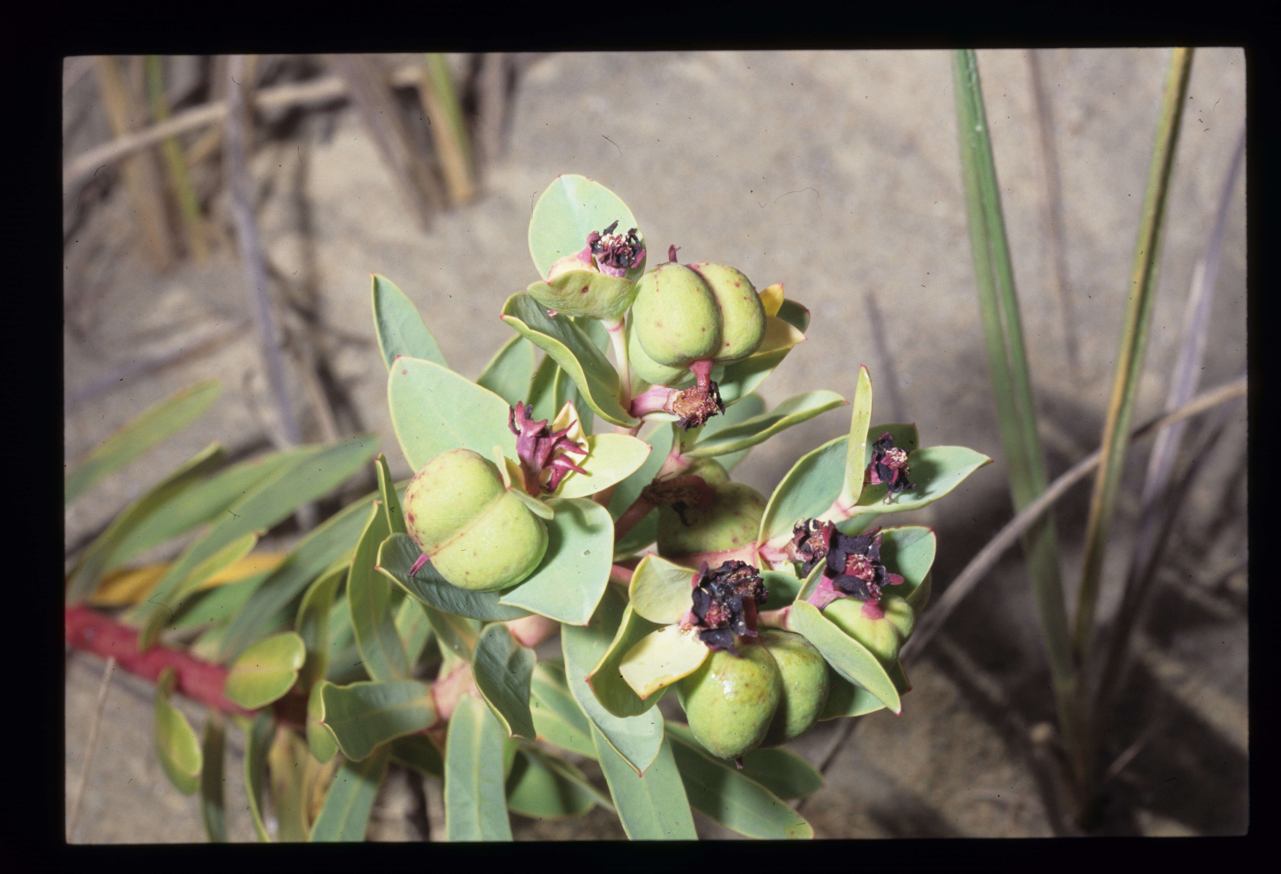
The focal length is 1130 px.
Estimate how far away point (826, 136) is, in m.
0.123
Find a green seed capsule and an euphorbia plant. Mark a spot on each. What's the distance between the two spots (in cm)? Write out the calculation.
Green seed capsule: at (471, 522), depth: about 5.9 cm
Euphorbia plant: at (589, 566), depth: about 6.2 cm
Difference in the image plane: about 0.7 cm
Depth difference = 6.2 - 5.9 = 0.3 cm
Distance = sqrt(difference in the image plane^2 + depth difference^2) = sqrt(0.7^2 + 0.3^2) = 0.8 cm
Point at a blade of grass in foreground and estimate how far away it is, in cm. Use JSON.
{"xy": [1008, 372], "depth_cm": 9.1}
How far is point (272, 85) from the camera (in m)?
0.132
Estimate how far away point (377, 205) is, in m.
0.129
